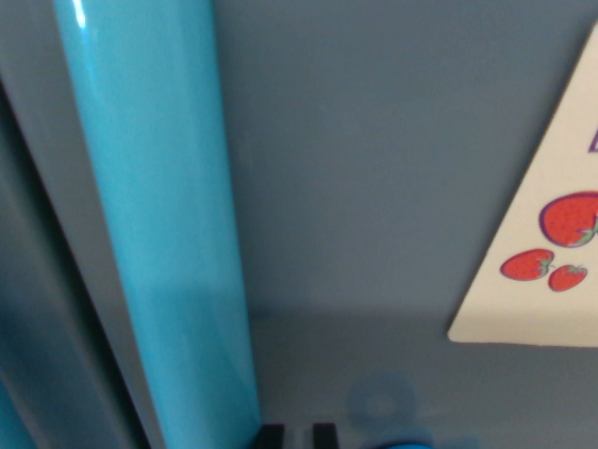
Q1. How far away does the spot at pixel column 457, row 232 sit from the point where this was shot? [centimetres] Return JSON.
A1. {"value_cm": 13.9}

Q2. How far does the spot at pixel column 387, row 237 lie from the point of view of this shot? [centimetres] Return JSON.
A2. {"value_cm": 13.8}

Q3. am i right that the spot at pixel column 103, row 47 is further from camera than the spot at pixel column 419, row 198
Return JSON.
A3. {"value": false}

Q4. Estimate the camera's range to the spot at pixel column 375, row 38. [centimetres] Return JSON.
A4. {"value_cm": 10.9}

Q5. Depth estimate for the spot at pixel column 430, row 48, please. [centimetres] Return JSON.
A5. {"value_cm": 11.1}

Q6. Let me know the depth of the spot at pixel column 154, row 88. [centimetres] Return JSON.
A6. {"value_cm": 10.5}

